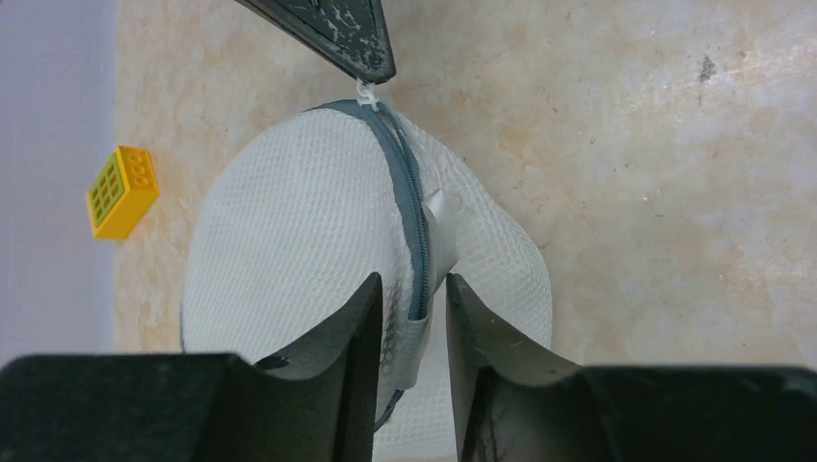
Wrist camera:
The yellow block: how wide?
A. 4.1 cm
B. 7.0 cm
B
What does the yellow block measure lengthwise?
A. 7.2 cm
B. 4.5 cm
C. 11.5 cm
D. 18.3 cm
C
